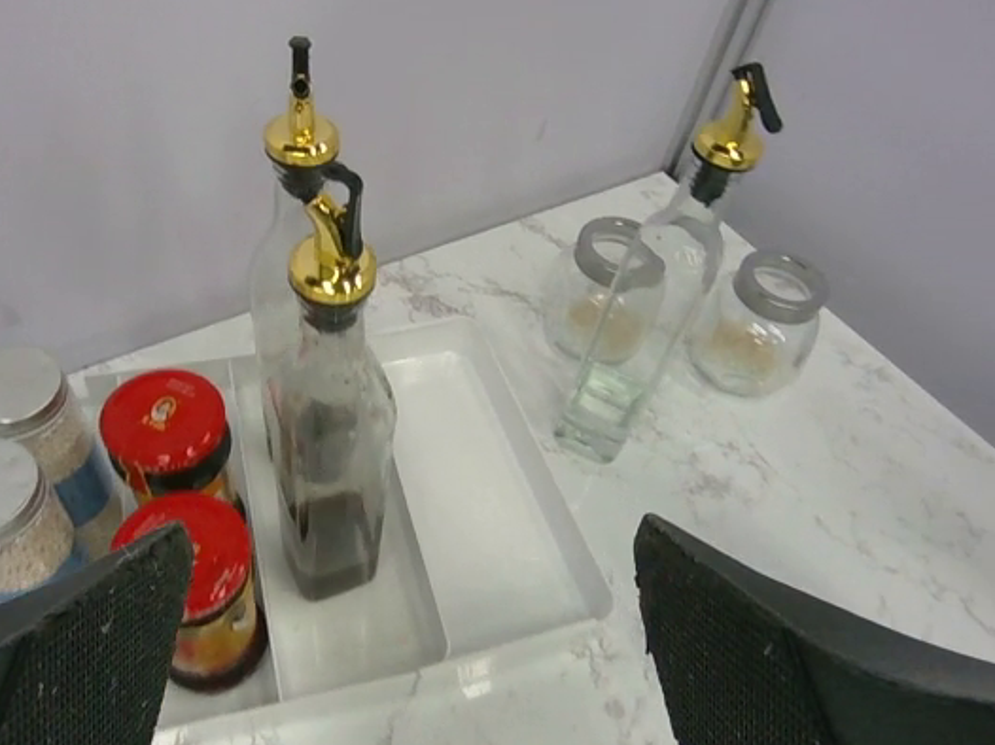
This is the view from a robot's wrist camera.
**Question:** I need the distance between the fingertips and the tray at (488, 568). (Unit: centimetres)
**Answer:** 37.6 cm

